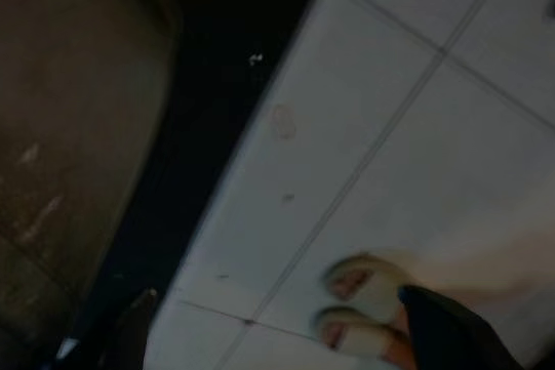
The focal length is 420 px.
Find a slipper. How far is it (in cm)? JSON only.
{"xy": [362, 281], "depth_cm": 77.5}
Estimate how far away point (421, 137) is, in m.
0.637
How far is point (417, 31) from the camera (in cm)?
56.0
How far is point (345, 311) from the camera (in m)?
0.825
